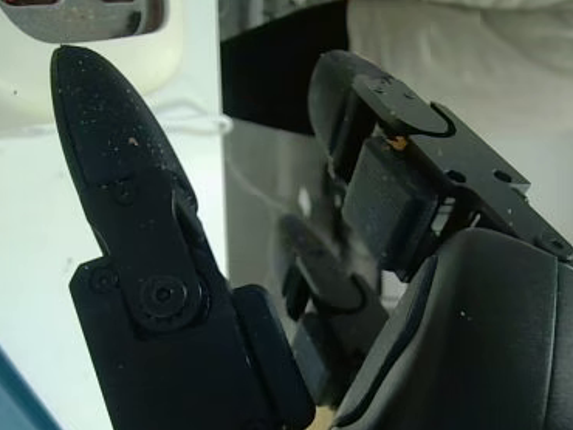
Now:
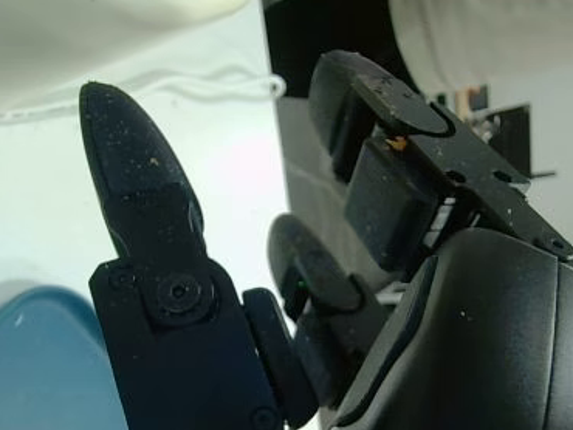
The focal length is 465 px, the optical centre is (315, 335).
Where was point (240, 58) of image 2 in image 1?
[191, 92]
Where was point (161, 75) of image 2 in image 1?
hidden
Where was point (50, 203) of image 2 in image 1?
out of view
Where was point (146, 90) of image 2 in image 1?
hidden
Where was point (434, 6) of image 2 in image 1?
[392, 62]
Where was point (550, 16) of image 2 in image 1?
[496, 88]
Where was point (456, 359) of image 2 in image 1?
on the gripper
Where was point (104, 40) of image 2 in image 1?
out of view
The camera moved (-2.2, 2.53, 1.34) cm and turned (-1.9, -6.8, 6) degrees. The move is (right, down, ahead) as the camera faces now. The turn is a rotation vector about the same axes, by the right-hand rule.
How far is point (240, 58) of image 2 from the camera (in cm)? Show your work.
Same point in image 1: (191, 92)
Lens distortion: small
With the camera's turn undone = (191, 92) rotated by (1.9, 6.8, -6) degrees = (222, 90)
Parallax in y = 90 − 58 = 32 px
Pixels from centre = 90 − 335 = -245 px
Depth = (focal length × move down − pixels from centre × move ahead) ÷ parallax = (465 × 2.53 − (-245) × 1.34) ÷ 32 = (1176.45 − (-328.3)) ÷ 32 = 1504.75 ÷ 32 = 47.0 cm
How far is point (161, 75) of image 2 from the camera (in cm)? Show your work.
Same point in image 1: hidden, so can't triangulate
Depth ≈ 36.0 cm
